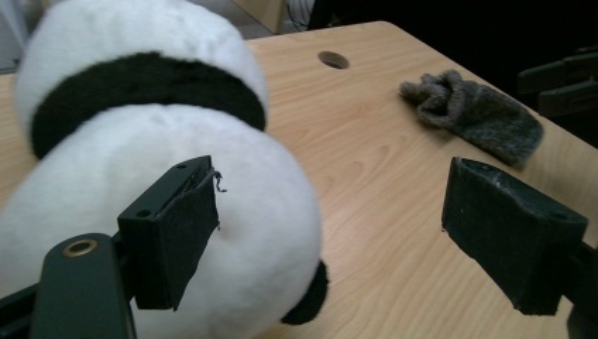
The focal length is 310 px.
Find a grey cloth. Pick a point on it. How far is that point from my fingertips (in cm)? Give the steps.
Where the fingertips would meet: at (326, 175), depth ≈ 11.2 cm
Grey cloth: at (464, 108), depth ≈ 37.3 cm
Forward = object depth - fingertip depth = 37.3 - 11.2 = 26.1 cm
Right of the fingertips ≈ 19.3 cm
Down from the fingertips ≈ -7.7 cm
Distance = sqrt(forward^2 + right^2 + down^2) = sqrt(26.1^2 + 19.3^2 + (-7.7)^2) = 33.4 cm
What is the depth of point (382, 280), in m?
0.228
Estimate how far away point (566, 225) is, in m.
0.060
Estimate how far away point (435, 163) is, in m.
0.342
